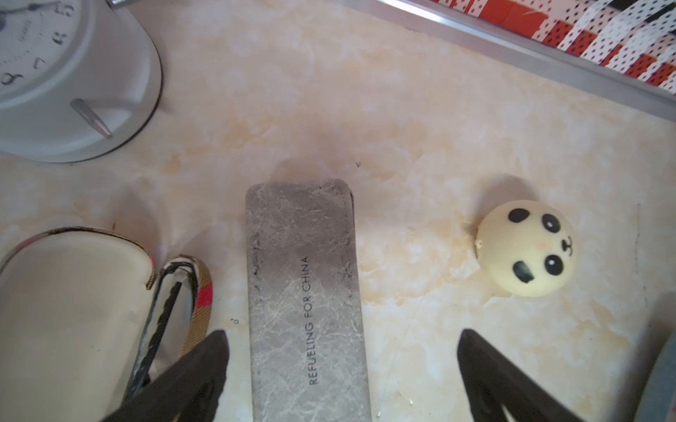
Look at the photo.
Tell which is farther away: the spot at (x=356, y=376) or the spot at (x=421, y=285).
The spot at (x=421, y=285).
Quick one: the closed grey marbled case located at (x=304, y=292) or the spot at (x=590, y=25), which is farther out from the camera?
The spot at (x=590, y=25).
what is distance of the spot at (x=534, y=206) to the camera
About 17.3 centimeters.
